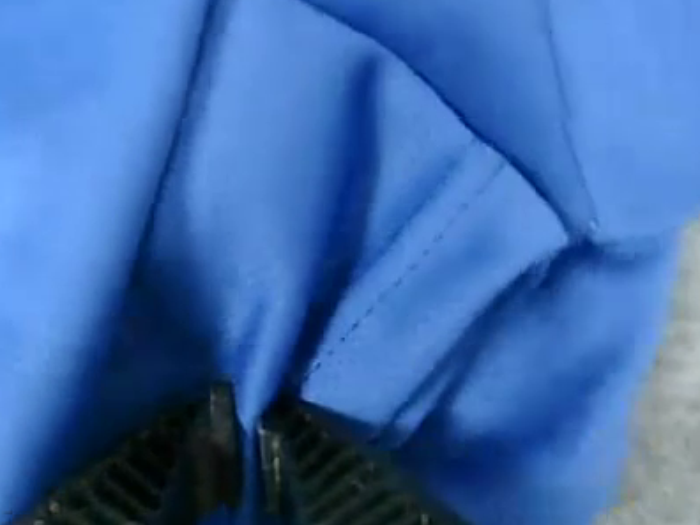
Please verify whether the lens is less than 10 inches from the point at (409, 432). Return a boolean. True
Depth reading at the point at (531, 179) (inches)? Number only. 5.3
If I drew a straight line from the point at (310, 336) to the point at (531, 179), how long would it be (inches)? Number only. 1.7
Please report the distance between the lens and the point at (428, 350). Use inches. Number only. 5.1
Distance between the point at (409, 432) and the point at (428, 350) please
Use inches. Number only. 0.6
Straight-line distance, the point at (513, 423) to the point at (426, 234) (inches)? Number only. 1.4
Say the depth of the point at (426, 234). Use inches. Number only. 5.2
